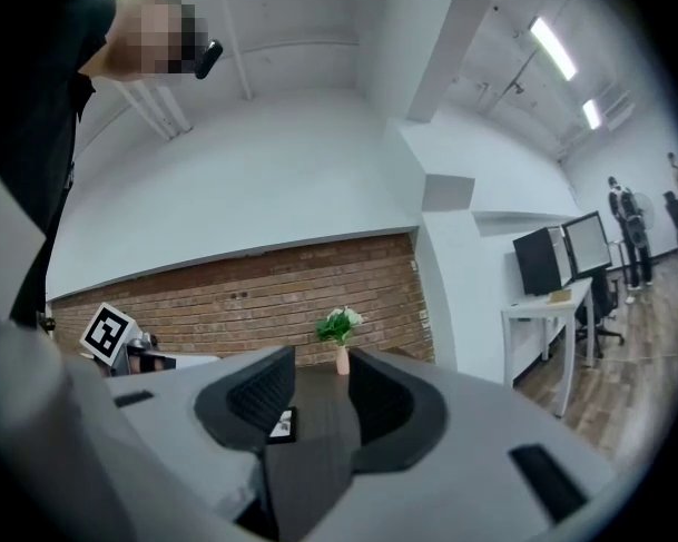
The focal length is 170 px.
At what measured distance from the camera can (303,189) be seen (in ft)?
2.950

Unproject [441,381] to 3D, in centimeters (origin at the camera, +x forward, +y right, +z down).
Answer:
(6.2, 4.6, 4.9)

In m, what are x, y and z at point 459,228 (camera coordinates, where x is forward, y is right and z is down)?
(0.898, 0.733, -0.251)

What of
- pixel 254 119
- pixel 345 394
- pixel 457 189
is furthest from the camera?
pixel 254 119

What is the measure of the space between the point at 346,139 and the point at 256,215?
837 millimetres

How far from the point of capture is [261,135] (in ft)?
3.133

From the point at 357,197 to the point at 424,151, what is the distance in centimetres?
48.1

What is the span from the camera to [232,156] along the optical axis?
0.896m

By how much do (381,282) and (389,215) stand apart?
39.2 centimetres

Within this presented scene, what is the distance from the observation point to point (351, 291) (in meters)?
0.957

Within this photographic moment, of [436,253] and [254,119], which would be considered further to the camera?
[254,119]

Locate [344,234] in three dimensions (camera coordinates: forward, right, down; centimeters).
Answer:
(88.3, 3.0, -19.6)

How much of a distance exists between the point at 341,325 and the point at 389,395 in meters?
0.646

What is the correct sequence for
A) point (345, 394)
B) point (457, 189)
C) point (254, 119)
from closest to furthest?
point (345, 394) < point (457, 189) < point (254, 119)

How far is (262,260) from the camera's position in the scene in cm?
93.1

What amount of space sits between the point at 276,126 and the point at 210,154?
542 millimetres

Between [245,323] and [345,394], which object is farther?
[245,323]

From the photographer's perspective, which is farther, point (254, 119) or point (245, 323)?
point (254, 119)

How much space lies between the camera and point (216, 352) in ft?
2.617

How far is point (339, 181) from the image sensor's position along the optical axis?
0.936m

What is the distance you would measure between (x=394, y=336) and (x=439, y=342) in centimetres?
27.2

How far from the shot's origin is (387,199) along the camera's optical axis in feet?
3.121

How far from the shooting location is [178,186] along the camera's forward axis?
81.3 centimetres
